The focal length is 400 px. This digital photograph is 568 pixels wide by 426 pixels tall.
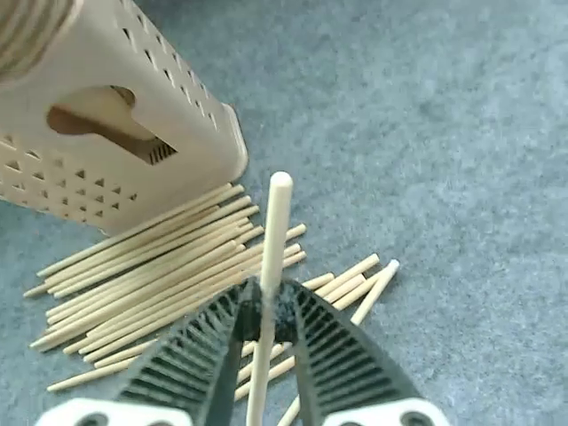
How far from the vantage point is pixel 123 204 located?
0.295 m

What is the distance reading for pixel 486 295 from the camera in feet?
0.747

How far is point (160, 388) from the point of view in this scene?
82 millimetres

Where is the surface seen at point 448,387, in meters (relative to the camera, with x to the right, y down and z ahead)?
(0.085, 0.096, 0.221)

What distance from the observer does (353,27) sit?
30.5 cm

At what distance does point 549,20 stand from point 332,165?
0.166 metres

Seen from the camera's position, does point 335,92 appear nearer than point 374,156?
No

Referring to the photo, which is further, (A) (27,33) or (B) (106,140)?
(B) (106,140)

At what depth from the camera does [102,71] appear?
18.8 cm

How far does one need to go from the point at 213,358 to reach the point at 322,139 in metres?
0.220

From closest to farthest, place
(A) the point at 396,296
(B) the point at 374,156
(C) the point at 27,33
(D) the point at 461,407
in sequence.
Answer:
(C) the point at 27,33, (D) the point at 461,407, (A) the point at 396,296, (B) the point at 374,156

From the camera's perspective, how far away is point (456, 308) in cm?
23.1

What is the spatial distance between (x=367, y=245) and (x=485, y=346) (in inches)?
3.41

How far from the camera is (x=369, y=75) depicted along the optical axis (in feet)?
0.952

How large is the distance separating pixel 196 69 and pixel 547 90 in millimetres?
267

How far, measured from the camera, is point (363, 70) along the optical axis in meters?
0.293

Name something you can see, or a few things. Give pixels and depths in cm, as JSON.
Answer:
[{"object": "basket", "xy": [133, 115], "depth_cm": 21.7}]

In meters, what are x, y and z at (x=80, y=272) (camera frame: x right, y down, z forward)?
(-0.175, 0.049, 0.328)
